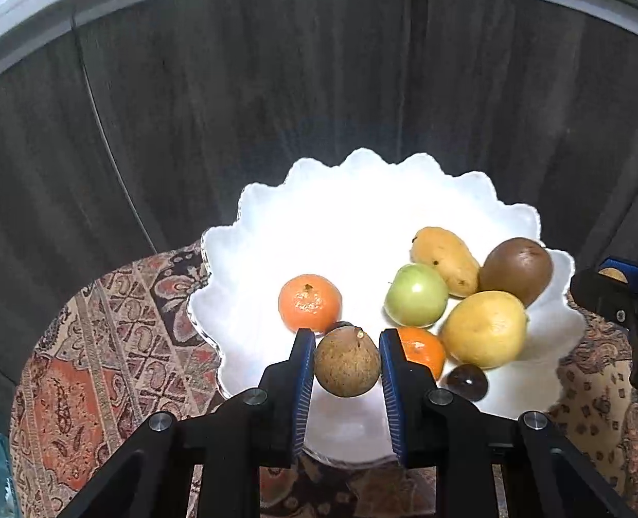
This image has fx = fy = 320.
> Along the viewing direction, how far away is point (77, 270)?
That's 338 mm.
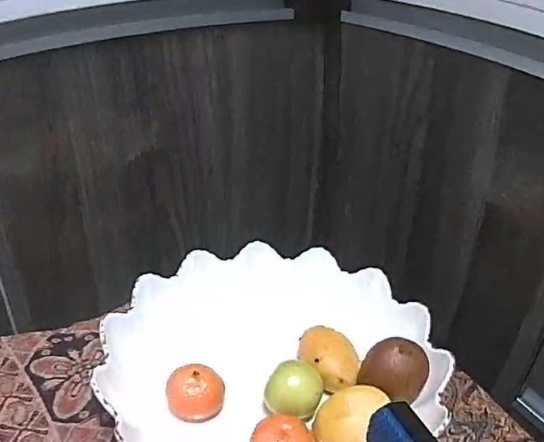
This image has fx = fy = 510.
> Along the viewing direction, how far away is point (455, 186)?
That's 529 mm.
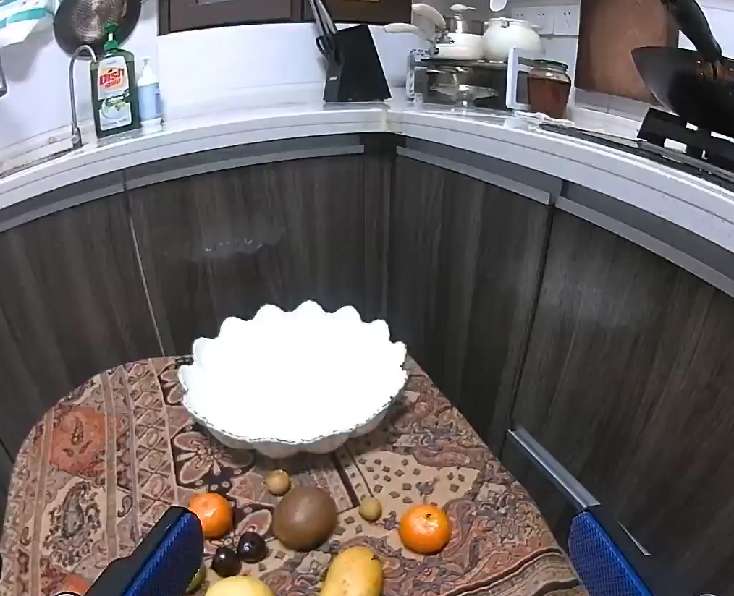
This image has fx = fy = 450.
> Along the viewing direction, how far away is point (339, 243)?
That's 810 mm.
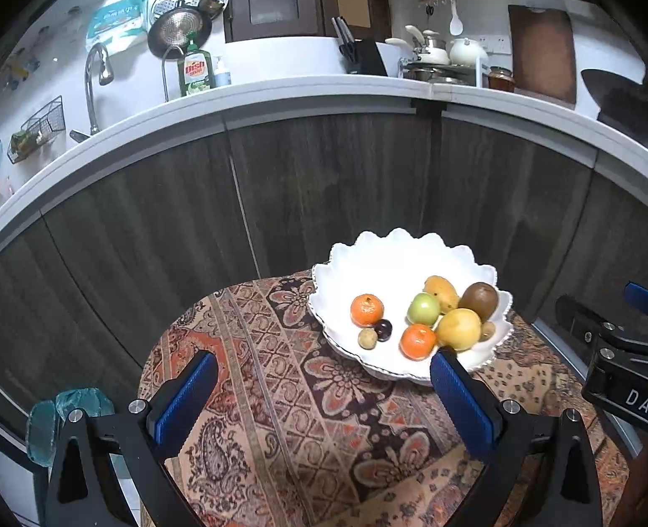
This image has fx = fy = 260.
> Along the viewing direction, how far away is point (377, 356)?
That's 310 mm.
